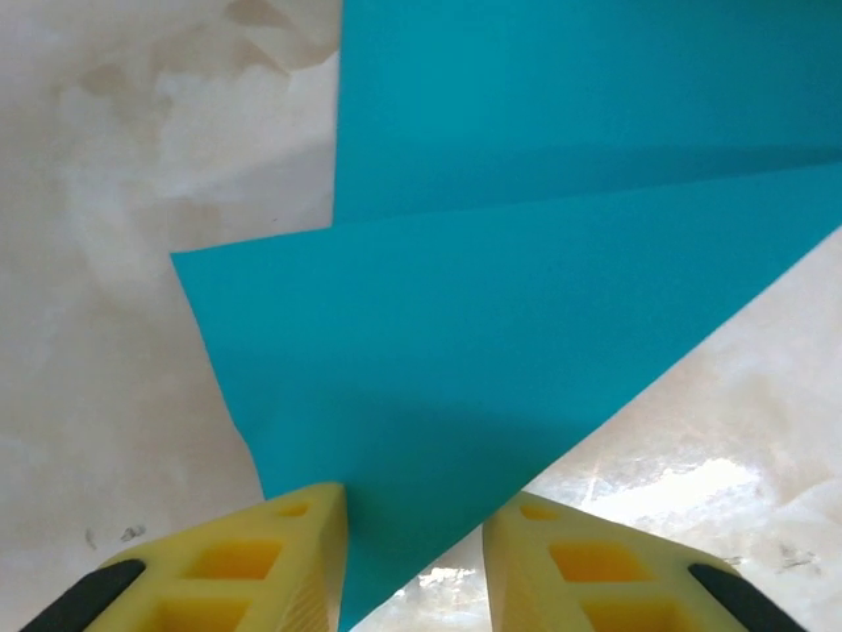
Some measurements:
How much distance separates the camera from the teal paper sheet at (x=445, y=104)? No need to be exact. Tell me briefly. It's roughly 11cm from the lens.
